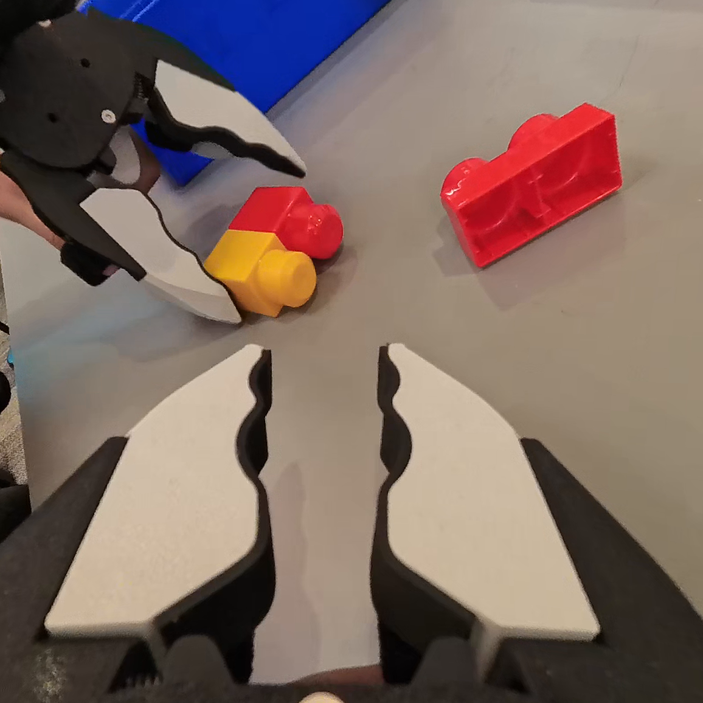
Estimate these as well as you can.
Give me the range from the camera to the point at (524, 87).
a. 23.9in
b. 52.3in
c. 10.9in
c. 10.9in
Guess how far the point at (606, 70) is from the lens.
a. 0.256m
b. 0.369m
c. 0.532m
a. 0.256m
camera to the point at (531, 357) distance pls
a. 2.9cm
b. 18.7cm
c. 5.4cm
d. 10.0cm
b. 18.7cm
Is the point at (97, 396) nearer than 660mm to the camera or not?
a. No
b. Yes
b. Yes
